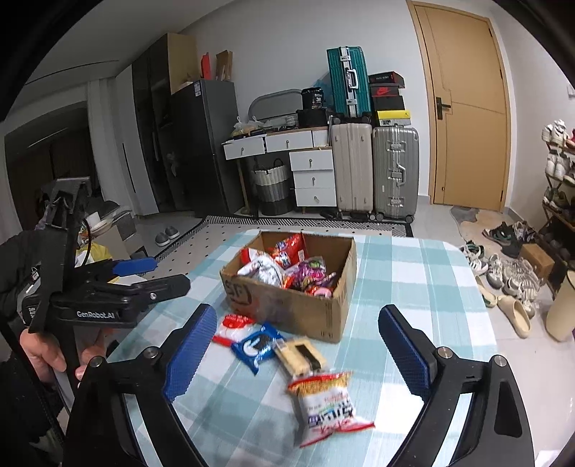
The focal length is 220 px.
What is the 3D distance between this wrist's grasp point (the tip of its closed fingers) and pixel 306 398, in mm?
159

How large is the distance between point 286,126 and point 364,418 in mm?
2003

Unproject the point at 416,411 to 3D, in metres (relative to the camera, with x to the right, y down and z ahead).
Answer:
(0.154, 0.211, 0.196)

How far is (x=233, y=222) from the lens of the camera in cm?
203.0

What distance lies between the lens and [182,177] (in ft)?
7.067

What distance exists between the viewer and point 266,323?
13.92 inches

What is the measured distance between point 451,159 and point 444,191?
1.131 feet

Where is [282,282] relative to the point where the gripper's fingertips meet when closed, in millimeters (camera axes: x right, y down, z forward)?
(-26, 22, 241)

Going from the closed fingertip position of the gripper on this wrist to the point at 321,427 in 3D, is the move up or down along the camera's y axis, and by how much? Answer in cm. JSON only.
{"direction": "down", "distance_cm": 15.5}

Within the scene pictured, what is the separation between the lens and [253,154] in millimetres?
1720

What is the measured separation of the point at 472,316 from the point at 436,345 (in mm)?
105

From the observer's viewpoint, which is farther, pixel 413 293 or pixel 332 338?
pixel 413 293

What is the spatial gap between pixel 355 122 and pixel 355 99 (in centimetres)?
18.8

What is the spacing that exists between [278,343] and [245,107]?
2378 millimetres

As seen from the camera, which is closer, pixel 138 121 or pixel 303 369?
pixel 303 369

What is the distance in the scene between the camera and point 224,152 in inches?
75.52

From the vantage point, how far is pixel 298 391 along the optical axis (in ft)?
0.745

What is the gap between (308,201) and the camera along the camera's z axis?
73.55 inches

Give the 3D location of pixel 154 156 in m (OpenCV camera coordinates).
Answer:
(-1.776, -1.146, 2.149)

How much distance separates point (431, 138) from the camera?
62.89 inches

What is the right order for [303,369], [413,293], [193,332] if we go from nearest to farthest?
[193,332], [303,369], [413,293]

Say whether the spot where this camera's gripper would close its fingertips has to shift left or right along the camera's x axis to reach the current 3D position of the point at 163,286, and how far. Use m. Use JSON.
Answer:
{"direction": "left", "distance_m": 0.111}

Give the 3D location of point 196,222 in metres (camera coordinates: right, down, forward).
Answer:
(-1.093, -0.285, 2.203)

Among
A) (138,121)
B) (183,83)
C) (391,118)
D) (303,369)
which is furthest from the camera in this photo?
(138,121)

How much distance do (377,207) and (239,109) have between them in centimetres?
173.8

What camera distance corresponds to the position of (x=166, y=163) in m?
2.147
